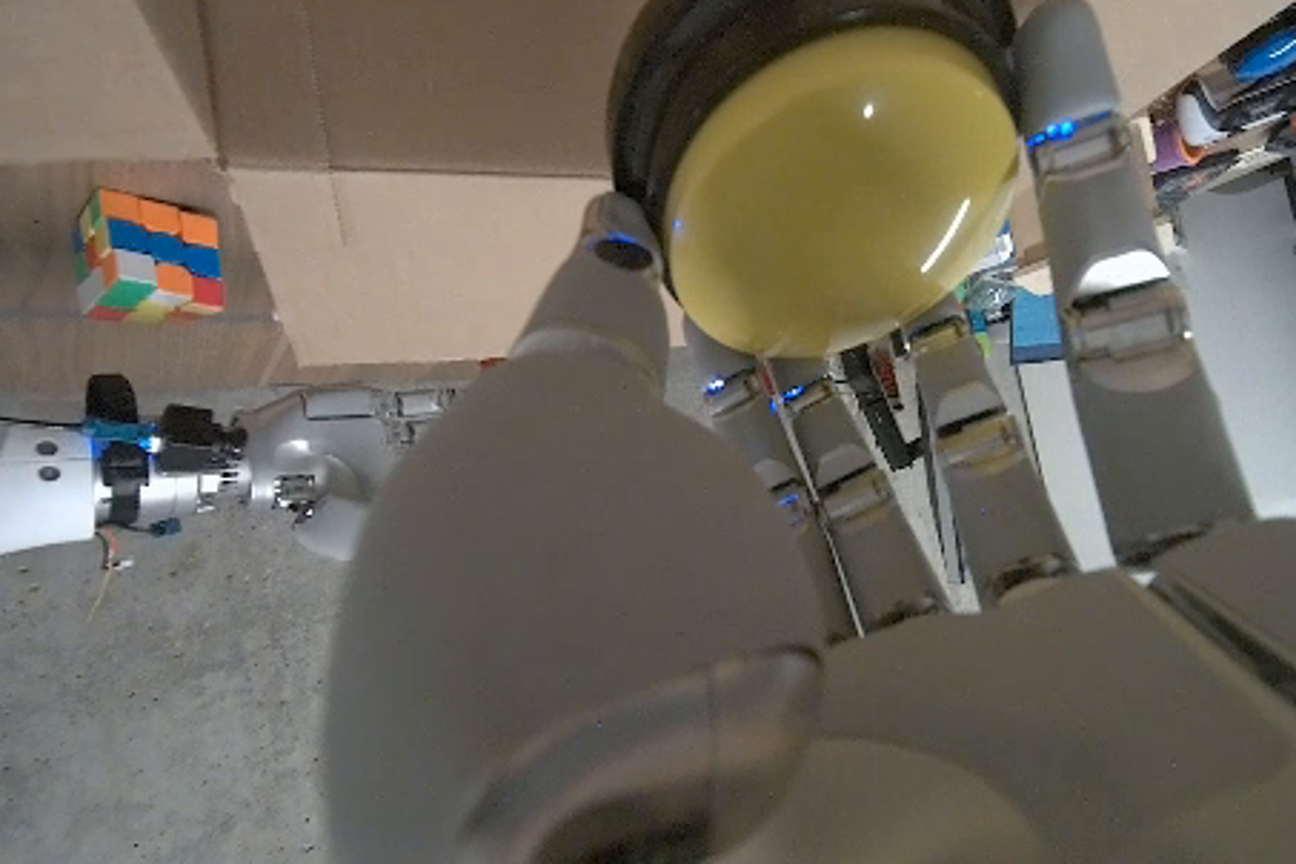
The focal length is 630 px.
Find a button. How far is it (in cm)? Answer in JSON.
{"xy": [811, 124], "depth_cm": 10.3}
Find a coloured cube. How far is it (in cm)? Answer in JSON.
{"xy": [150, 253], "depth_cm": 39.8}
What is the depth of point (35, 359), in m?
0.583
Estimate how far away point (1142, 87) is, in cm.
29.4
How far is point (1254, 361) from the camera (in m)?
1.772
